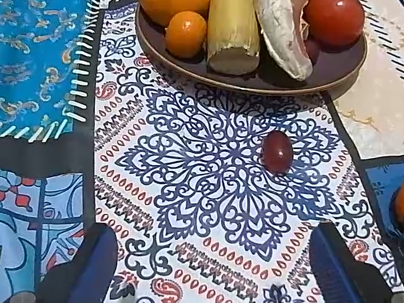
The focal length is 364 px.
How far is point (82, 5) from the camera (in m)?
0.303
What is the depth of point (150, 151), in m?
0.225
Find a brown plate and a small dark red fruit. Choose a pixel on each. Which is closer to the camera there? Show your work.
Brown plate: pixel (353, 60), depth ≈ 26.7 cm
Small dark red fruit: pixel (277, 152), depth ≈ 21.7 cm
Compare the depths: 21.7 < 26.7
Answer: small dark red fruit
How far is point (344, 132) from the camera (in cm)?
24.5
